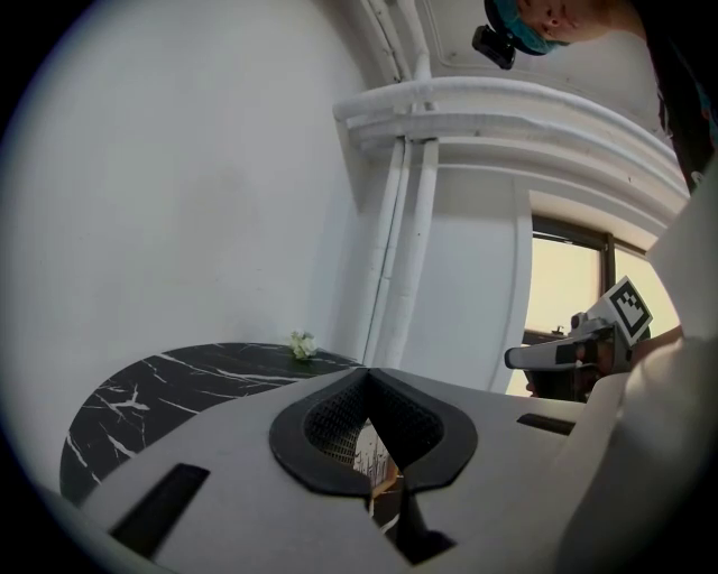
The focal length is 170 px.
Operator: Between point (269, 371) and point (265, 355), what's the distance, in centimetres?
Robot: 10.1 centimetres.
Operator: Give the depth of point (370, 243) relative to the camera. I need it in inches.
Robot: 41.9 inches.
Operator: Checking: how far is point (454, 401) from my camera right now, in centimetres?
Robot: 5.9 centimetres.
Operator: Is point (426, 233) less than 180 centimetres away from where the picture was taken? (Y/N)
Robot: Y.
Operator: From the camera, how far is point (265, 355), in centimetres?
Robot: 50.8 centimetres.
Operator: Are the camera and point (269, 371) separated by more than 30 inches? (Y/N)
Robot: N.
